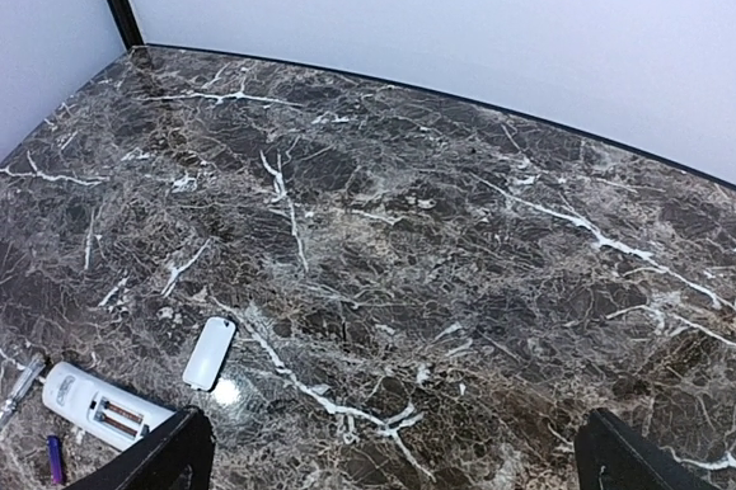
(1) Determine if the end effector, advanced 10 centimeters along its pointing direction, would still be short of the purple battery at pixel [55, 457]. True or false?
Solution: false
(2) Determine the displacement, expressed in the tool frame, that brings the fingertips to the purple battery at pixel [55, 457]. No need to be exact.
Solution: The gripper should go 28 centimeters to the left, 19 centimeters down and 7 centimeters forward.
